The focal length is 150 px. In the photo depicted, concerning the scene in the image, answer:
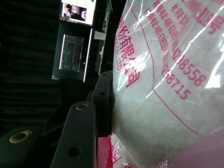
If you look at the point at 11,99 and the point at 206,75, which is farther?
the point at 11,99

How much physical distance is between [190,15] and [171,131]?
57mm

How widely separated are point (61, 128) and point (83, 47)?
1.697m

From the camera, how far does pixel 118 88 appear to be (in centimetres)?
9.1

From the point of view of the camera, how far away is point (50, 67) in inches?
82.40

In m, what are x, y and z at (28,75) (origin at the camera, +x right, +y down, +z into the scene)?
(-1.085, -0.115, 2.102)

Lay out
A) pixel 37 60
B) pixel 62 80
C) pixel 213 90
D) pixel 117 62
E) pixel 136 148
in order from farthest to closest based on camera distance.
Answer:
pixel 37 60
pixel 62 80
pixel 117 62
pixel 136 148
pixel 213 90

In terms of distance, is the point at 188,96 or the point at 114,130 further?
the point at 114,130

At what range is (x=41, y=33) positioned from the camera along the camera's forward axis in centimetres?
200.6

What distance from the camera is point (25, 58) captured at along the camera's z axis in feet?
6.754

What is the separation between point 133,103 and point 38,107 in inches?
93.09

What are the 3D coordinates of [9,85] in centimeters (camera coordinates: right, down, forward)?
(-133.5, 2.3, 210.9)

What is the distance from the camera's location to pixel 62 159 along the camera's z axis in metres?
0.051

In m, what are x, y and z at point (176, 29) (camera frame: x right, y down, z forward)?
(0.035, -0.029, 0.079)

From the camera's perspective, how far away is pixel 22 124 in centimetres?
222.4

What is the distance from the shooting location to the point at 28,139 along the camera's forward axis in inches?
2.52

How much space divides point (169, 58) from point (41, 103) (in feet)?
7.713

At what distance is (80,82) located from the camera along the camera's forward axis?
1.776 metres

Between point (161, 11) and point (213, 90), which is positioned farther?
point (161, 11)

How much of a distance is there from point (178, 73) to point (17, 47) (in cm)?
235.4

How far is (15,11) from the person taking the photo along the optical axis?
1.949 metres

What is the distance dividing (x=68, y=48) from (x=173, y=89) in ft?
5.728

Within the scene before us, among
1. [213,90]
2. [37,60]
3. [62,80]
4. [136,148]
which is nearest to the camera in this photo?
[213,90]
